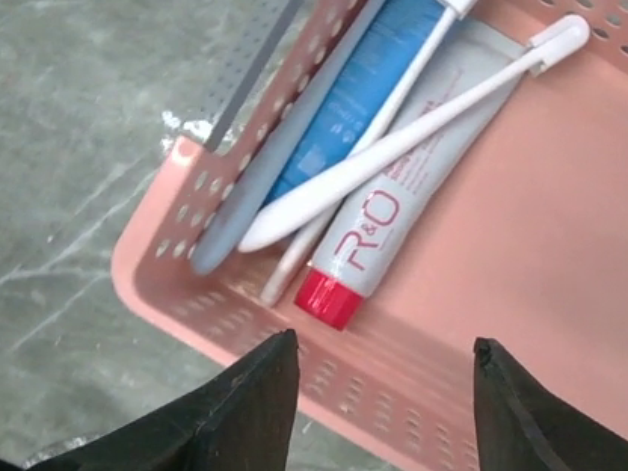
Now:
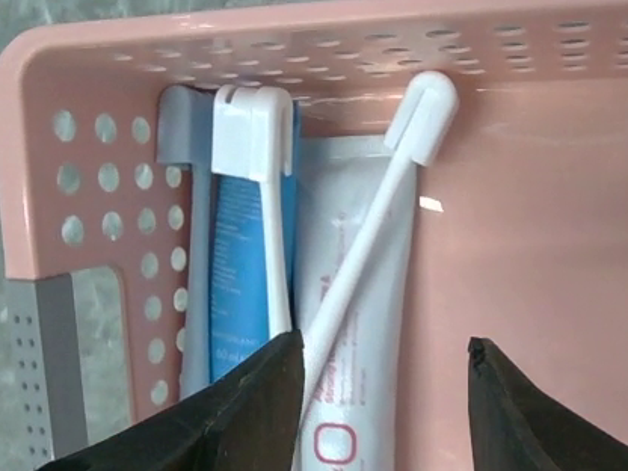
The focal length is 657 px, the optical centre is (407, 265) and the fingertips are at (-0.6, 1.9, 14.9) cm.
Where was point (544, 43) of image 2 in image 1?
out of view
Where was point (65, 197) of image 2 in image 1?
out of view
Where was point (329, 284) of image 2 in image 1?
[433, 108]
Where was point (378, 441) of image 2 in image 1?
[404, 227]
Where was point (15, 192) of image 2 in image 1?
out of view
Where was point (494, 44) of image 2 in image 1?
out of view
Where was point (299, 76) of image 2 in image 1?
out of view
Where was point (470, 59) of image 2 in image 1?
[617, 23]
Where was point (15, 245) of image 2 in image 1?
out of view
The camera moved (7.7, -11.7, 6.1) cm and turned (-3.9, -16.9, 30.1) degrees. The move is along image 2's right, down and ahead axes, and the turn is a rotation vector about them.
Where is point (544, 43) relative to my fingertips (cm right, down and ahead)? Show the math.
Match in image 1: out of view, so can't triangulate
Depth ≈ 16.4 cm
Right of the camera = (x − centre x) × depth / focal length = (544 − 407) × 16.4 / 657 = 3.4 cm
Down from the camera = (y − centre y) × depth / focal length = (43 − 265) × 16.4 / 657 = -5.5 cm
Offset = (right, down, depth) − fingertips = (3.4, -5.5, 16.4) − (-0.6, 1.9, 14.9) = (4.0, -7.4, 1.5) cm
Is that point where the fingertips would close? no
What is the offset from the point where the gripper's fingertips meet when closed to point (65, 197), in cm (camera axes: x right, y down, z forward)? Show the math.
Match in image 1: out of view, so can't triangulate
Depth ≈ 18.3 cm
Right of the camera = (x − centre x) × depth / focal length = (65 − 407) × 18.3 / 657 = -9.5 cm
Down from the camera = (y − centre y) × depth / focal length = (197 − 265) × 18.3 / 657 = -1.9 cm
Offset = (right, down, depth) − fingertips = (-9.5, -1.9, 18.3) − (-0.6, 1.9, 14.9) = (-8.9, -3.8, 3.4) cm
Is that point where the fingertips would close? no
